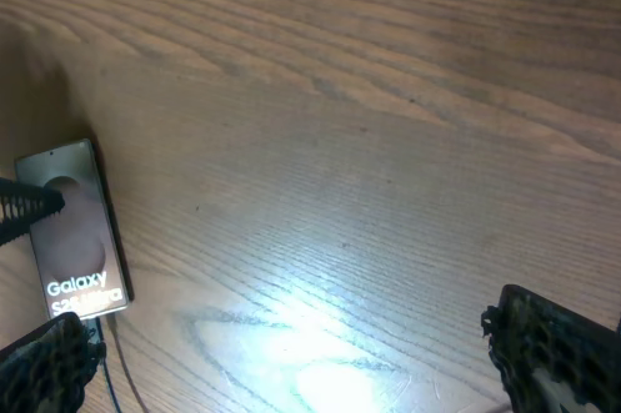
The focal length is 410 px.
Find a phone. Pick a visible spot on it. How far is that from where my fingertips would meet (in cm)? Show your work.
Where the fingertips would meet: at (275, 335), depth ≈ 9.5 cm
Phone: at (73, 240), depth ≈ 37.6 cm
Ahead = object depth - fingertip depth = 37.6 - 9.5 = 28.1 cm
Right of the fingertips ≈ -18.9 cm
Down from the fingertips ≈ 1.5 cm
Straight-line distance = √(ahead² + right² + down²) = √(28.1² + (-18.9)² + 1.5²) = 33.9 cm
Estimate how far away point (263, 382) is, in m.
0.335
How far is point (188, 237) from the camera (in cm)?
35.5
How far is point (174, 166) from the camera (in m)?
0.358
